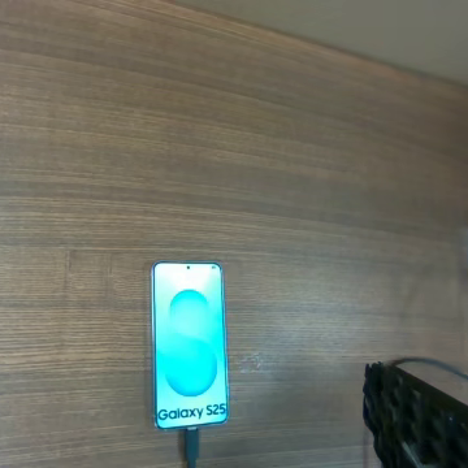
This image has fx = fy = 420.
What width must the gripper clear to close on the phone? A rough figure will do. Answer: 7 centimetres.
How big is the phone along its longest side? A rough figure will do. Answer: 14 centimetres.
what depth is the phone at
A rough figure will do. Answer: 39 centimetres.
